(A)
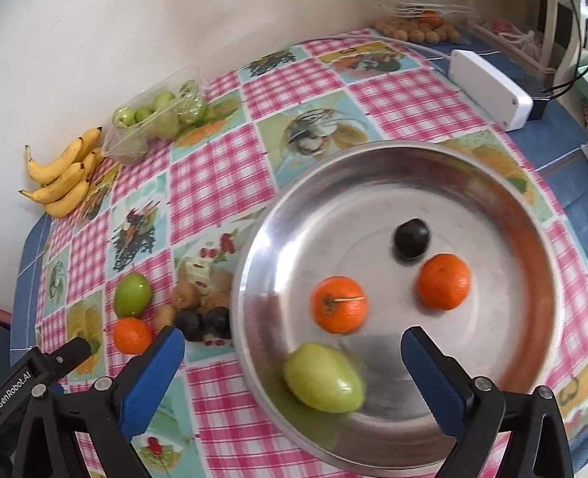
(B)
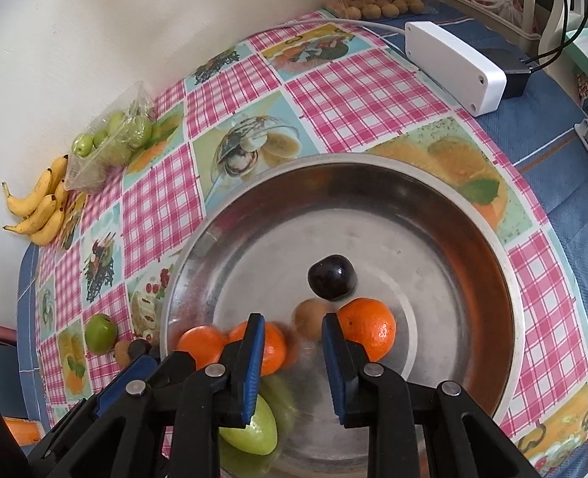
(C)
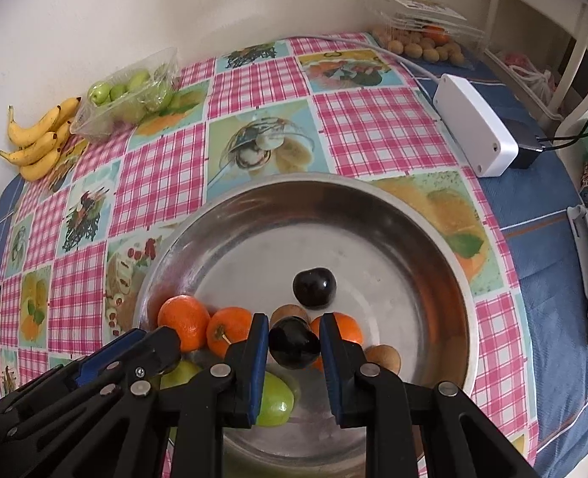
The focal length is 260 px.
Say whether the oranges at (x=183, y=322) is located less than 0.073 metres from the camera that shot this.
nope
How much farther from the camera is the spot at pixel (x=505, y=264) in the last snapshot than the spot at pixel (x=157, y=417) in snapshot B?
0.107 metres
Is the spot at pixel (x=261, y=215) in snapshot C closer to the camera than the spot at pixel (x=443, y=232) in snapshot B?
nope
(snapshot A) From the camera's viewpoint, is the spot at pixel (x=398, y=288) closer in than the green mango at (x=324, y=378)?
nope
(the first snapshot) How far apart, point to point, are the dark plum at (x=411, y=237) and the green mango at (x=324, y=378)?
~0.106 metres
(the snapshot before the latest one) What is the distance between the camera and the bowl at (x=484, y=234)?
~0.116 metres
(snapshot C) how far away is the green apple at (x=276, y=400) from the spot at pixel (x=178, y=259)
~0.123 metres
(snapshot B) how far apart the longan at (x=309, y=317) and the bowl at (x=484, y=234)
~0.116 metres
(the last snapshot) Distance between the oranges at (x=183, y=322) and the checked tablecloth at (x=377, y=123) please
~0.248 metres
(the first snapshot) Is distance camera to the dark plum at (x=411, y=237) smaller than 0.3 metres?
yep
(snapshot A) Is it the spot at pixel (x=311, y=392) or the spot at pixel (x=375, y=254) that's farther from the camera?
the spot at pixel (x=375, y=254)
